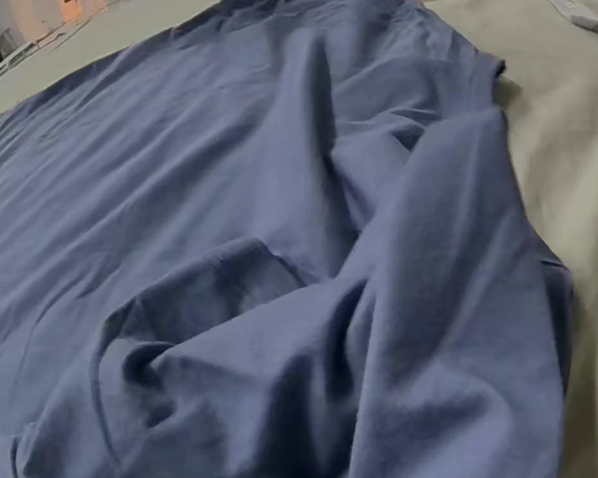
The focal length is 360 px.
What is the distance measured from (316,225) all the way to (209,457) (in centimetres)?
9.9

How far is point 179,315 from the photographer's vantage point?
148mm

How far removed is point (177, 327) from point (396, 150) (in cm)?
12.5

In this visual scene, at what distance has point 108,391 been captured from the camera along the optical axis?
117 mm

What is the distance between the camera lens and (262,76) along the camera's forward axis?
0.893 ft

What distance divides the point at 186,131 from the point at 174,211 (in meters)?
0.07

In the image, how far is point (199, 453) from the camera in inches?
3.86

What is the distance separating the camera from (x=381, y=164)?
16.5 centimetres

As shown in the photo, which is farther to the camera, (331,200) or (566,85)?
(566,85)

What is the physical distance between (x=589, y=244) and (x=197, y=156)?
213 millimetres

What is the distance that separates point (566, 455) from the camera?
0.08 m

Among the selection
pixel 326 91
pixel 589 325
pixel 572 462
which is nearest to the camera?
pixel 572 462

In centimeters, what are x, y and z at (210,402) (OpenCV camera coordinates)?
(-3.0, 4.9, 10.7)

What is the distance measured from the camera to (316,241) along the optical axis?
5.93 inches

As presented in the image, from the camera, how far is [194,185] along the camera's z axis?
205mm

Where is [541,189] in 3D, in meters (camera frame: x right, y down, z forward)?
(0.117, -0.032, 0.155)

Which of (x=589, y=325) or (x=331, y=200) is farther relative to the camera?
(x=331, y=200)

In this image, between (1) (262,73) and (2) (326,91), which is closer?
(2) (326,91)

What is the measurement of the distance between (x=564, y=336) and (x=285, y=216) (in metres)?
0.13

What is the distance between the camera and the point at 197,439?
0.328ft

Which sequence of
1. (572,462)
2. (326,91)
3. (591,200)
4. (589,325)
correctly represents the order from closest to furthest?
(572,462) → (589,325) → (591,200) → (326,91)

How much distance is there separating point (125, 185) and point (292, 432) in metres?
0.19

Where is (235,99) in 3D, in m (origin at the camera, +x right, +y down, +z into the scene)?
(-0.048, -0.100, 0.254)
